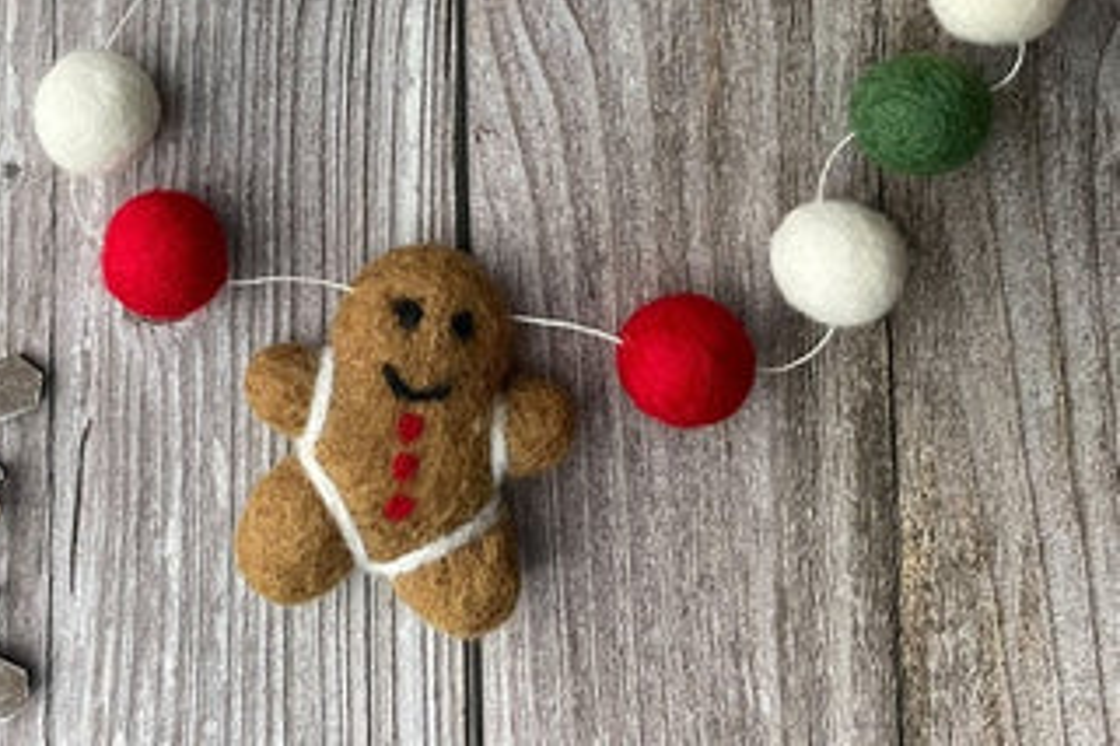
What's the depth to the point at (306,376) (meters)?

0.516 meters

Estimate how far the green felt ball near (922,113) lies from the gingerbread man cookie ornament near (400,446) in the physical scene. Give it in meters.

0.107 meters

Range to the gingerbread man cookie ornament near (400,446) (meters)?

0.508 meters

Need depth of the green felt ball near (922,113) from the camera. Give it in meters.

0.503 meters

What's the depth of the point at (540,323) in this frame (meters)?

0.528 meters

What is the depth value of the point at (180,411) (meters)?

0.535 meters

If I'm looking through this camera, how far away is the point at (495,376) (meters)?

0.514 meters

